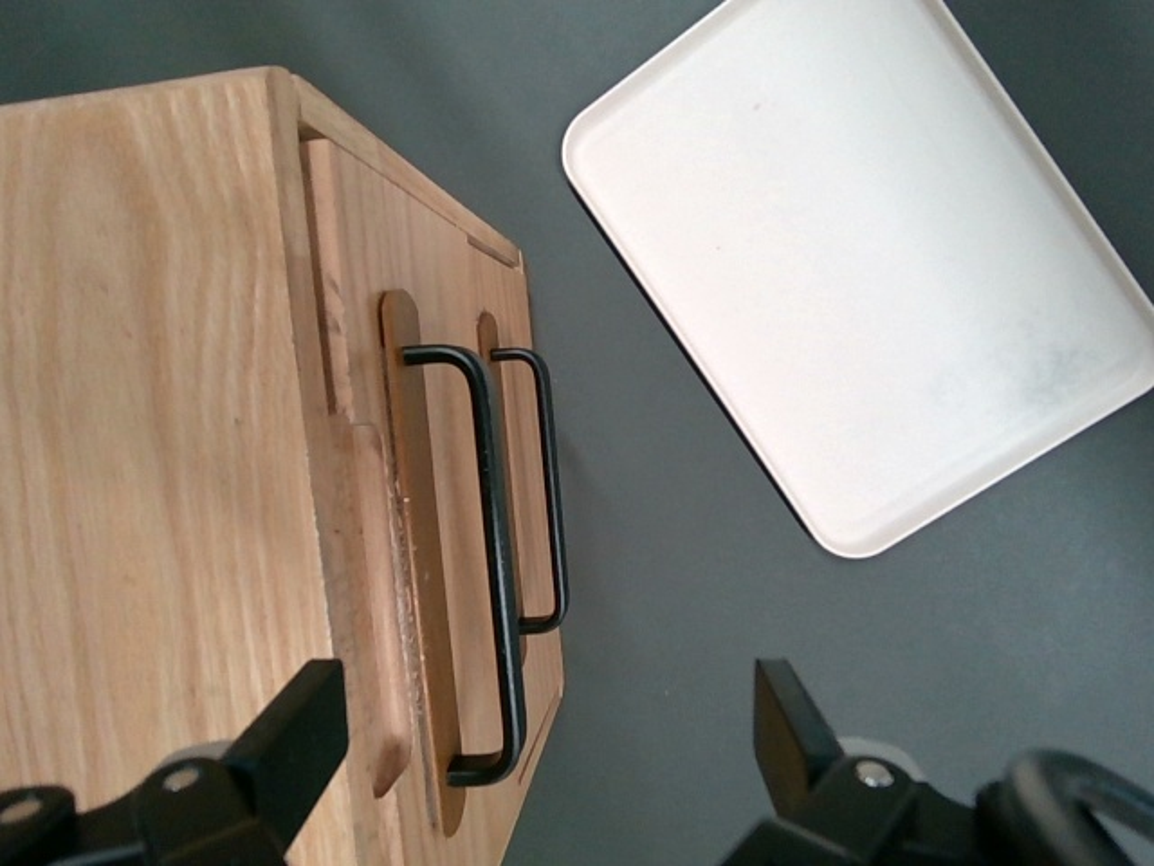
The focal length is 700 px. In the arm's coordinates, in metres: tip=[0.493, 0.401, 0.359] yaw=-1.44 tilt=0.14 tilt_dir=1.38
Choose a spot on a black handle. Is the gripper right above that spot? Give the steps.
Black handle: at (471, 771)
Going straight down, the gripper lands at: (643, 462)
Gap right in the image: about -0.049 m
Gap up in the image: about -0.084 m
Image right, in the arm's axes = (cos(yaw), sin(yaw)) = (cos(-1.44), sin(-1.44)) = (0.130, -0.991)
Image up, in the arm's axes = (-sin(yaw), cos(yaw)) = (0.991, 0.130)
Move = gap right * image right + gap up * image up = -0.049 * (0.130, -0.991) + (-0.084) * (0.991, 0.130) = (-0.090, 0.038) m
New position = tip + move = (0.493, 0.401) + (-0.090, 0.038) = (0.403, 0.439) m
Distance to move = sqrt((-0.090)^2 + 0.038^2) = 0.098 m
Lined up (within 0.02 m)? 0.098 >= 0.02, so no
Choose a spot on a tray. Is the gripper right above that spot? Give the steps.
Tray: at (819, 184)
Going straight down, the gripper lands at: (643, 462)
Gap right in the image: about 0.126 m
Gap up in the image: about 0.196 m
Image right, in the arm's axes = (cos(yaw), sin(yaw)) = (cos(-1.44), sin(-1.44)) = (0.130, -0.991)
Image up, in the arm's axes = (-sin(yaw), cos(yaw)) = (0.991, 0.130)
Move = gap right * image right + gap up * image up = 0.126 * (0.130, -0.991) + 0.196 * (0.991, 0.130) = (0.211, -0.099) m
New position = tip + move = (0.493, 0.401) + (0.211, -0.099) = (0.704, 0.302) m
Distance to move = sqrt(0.211^2 + (-0.099)^2) = 0.233 m
Lined up (within 0.02 m)? 0.233 >= 0.02, so no
